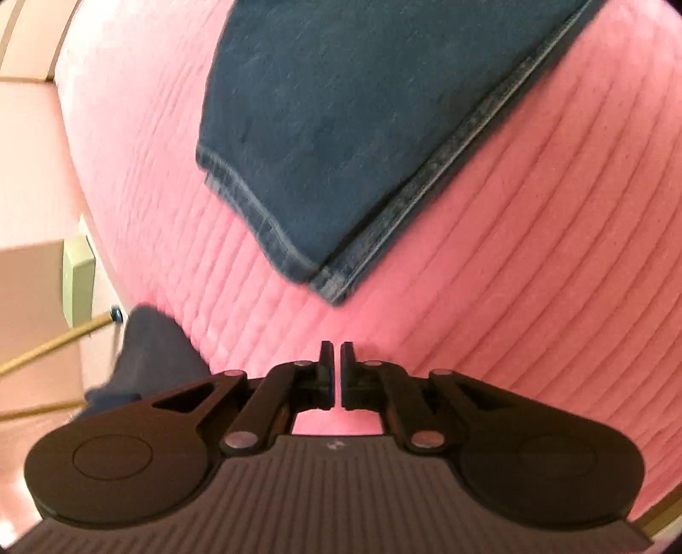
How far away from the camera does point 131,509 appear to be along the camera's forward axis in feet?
0.119

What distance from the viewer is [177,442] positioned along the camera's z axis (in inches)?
2.29

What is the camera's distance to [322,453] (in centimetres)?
6.1

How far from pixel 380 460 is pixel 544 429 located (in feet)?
0.134

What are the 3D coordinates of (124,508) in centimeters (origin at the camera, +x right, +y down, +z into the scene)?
(-3.8, 3.9, 3.6)

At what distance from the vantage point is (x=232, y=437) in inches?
2.47

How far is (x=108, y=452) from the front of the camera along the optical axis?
0.160 feet

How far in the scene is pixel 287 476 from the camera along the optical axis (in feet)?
0.175

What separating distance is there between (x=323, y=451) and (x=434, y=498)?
0.026 m

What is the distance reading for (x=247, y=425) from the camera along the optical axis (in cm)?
6.8

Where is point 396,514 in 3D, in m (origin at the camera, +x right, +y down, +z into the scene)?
(0.009, 0.039, 0.043)

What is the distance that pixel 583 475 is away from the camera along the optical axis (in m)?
0.042

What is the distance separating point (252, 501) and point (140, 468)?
25 millimetres

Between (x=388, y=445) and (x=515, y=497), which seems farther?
(x=388, y=445)
